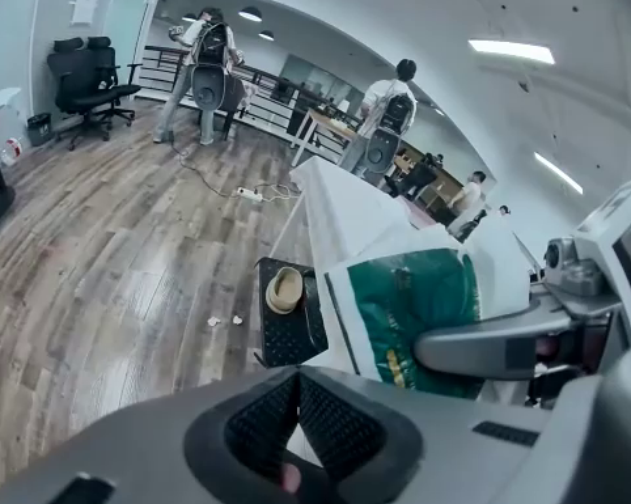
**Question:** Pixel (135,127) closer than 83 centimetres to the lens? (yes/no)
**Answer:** No.

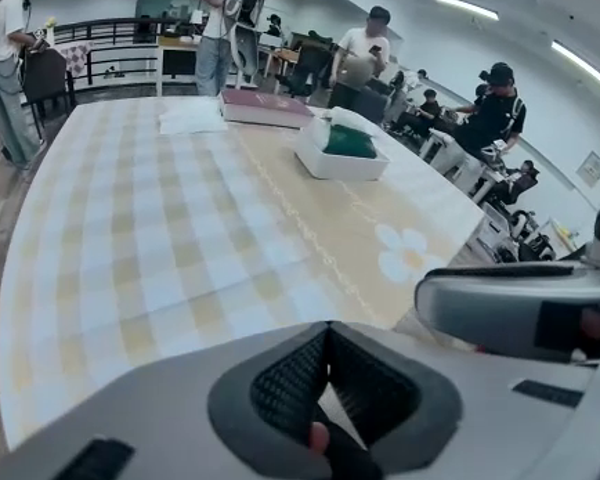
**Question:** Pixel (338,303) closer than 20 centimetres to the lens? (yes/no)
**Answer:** No.

